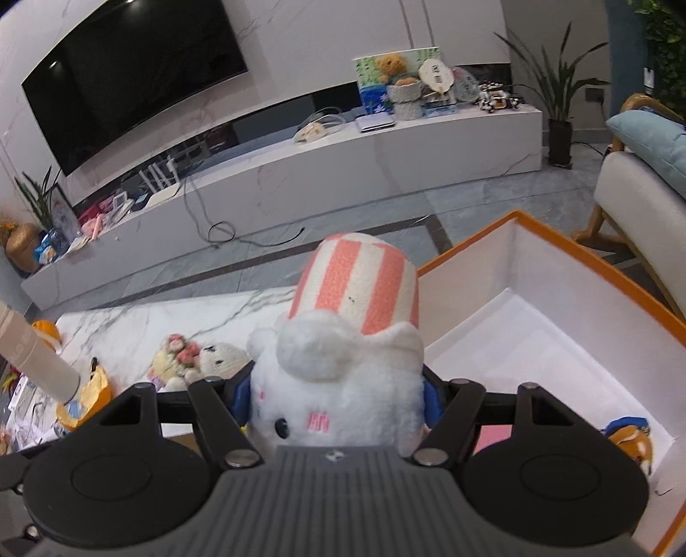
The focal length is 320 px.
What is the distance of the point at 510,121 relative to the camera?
3.535 feet

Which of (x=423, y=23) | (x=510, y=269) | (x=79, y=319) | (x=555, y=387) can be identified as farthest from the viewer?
(x=423, y=23)

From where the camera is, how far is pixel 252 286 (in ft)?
3.780

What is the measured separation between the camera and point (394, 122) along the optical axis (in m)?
1.169

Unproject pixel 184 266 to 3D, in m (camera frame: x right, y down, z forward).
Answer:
(-0.734, -0.109, 1.412)

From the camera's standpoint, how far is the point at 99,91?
0.958 meters

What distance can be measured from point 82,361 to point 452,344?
0.662 metres

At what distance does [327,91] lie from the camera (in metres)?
1.253

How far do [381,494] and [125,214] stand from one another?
1781mm

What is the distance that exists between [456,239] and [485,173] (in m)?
0.466

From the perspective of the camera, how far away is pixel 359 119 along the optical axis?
1.270 meters

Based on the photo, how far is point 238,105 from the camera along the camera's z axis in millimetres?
1236

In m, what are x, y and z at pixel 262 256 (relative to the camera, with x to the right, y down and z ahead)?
(-0.307, -0.136, 1.278)

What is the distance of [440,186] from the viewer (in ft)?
4.265

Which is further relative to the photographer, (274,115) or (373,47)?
(274,115)

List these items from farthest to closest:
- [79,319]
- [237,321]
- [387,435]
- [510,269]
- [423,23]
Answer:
[423,23]
[79,319]
[237,321]
[510,269]
[387,435]

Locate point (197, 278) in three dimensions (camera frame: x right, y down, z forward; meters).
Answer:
(-0.611, -0.047, 1.304)

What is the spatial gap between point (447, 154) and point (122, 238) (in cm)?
159.5

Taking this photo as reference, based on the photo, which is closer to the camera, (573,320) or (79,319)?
(573,320)

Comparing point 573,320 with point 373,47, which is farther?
point 373,47

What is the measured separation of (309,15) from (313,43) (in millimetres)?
137

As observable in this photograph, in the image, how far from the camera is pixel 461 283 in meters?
0.297

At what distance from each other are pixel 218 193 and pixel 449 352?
1237mm
